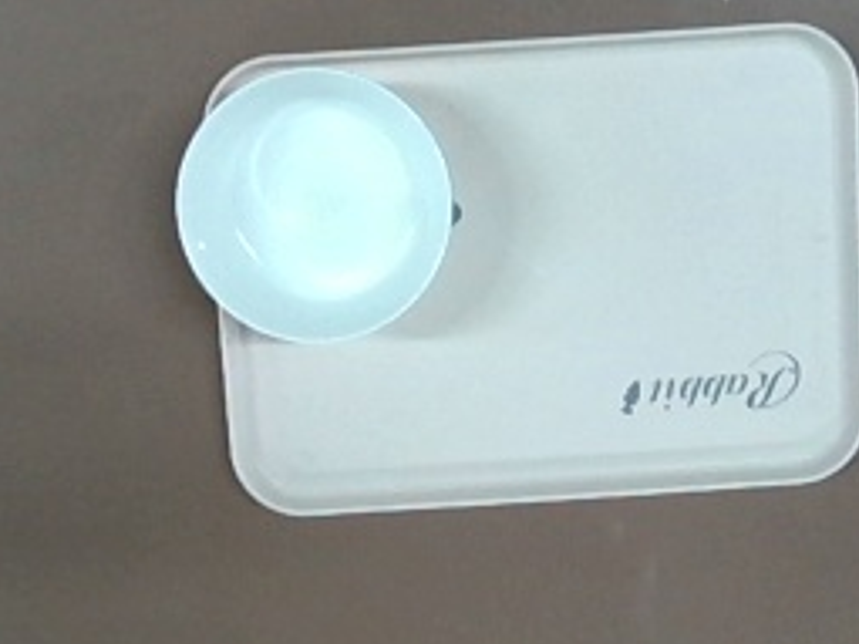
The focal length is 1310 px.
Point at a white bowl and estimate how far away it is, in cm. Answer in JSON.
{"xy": [311, 197], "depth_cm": 60.0}
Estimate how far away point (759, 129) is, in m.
0.614
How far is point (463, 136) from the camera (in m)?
0.615
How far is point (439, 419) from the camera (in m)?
0.630
